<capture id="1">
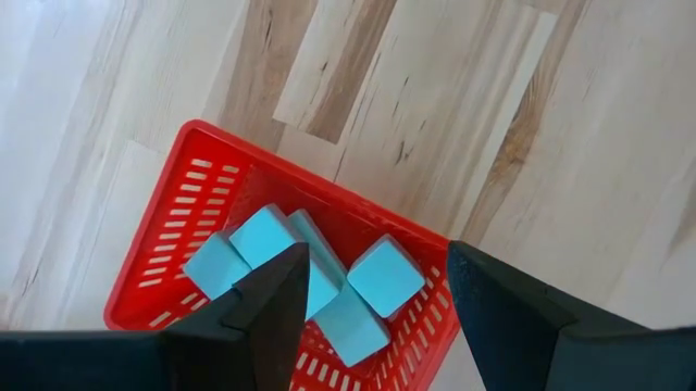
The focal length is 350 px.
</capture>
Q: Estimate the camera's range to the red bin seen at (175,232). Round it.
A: 0.19 metres
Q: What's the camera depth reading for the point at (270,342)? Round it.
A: 0.07 metres
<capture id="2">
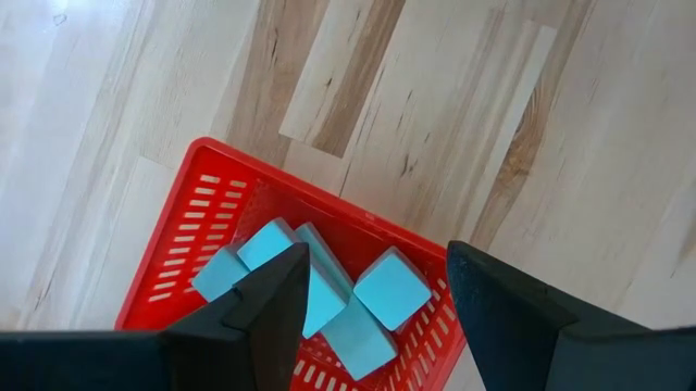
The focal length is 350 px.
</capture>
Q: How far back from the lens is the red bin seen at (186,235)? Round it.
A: 0.19 metres
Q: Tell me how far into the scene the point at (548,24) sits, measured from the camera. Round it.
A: 0.20 metres
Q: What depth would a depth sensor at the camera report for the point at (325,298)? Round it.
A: 0.18 metres
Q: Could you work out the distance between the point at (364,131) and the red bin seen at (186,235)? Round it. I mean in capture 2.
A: 0.12 metres
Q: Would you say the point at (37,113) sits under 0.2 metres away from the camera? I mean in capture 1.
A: no
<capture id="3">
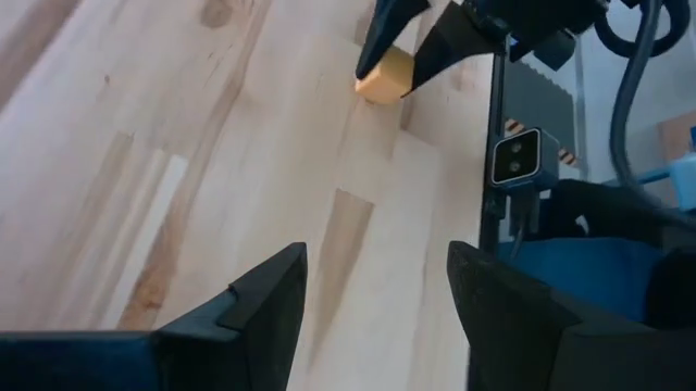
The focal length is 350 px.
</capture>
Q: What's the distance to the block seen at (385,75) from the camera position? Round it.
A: 0.24 metres
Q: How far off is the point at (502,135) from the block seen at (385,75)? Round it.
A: 0.16 metres
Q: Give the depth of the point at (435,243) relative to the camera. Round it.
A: 0.27 metres
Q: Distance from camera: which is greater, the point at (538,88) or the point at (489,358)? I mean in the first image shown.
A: the point at (538,88)
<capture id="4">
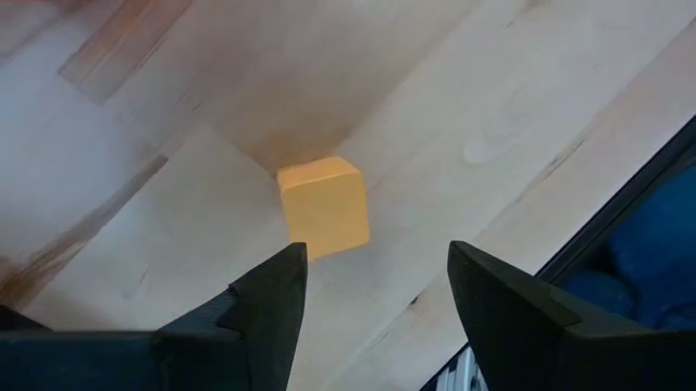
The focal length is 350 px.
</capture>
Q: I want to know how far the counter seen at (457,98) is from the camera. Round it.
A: 0.16 metres
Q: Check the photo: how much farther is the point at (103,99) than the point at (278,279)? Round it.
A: 0.05 metres
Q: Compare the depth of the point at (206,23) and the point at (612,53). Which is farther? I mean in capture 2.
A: the point at (206,23)
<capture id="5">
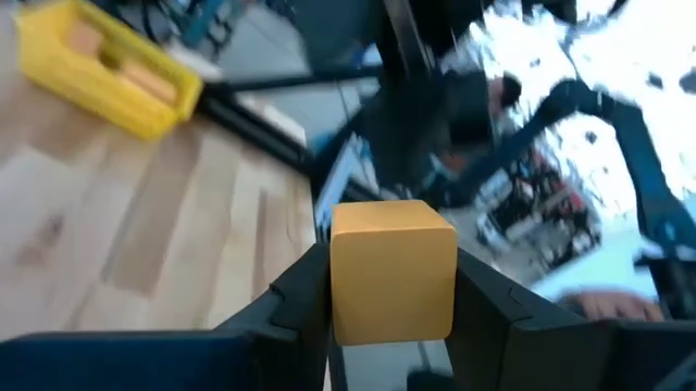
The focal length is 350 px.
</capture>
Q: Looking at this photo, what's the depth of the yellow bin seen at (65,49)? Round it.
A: 0.32 metres
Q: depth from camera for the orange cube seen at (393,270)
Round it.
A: 0.08 metres
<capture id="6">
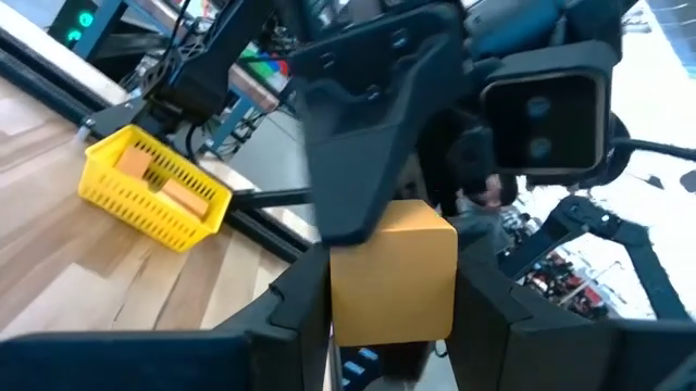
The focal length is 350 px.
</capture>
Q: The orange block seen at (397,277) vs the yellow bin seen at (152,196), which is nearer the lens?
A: the orange block
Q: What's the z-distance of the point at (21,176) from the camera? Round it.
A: 0.34 metres
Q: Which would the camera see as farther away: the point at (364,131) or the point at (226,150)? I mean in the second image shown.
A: the point at (364,131)
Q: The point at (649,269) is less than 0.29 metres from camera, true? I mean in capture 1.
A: yes
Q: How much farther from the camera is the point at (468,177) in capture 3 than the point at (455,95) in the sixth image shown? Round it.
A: 0.18 metres
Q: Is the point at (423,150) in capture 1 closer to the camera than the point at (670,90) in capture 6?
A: yes
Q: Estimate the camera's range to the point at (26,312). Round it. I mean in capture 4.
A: 0.14 metres
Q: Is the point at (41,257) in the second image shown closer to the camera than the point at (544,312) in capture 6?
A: no
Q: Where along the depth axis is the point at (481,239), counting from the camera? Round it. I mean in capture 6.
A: 0.16 metres
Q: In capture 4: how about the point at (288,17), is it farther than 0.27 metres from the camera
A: no
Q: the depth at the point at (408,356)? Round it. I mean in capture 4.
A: 0.20 metres
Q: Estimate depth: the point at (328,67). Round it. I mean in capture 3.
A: 0.27 metres
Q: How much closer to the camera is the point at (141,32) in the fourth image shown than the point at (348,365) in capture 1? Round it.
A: 0.07 metres
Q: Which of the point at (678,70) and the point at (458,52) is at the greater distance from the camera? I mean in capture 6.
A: the point at (678,70)
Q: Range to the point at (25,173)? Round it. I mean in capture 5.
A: 0.27 metres
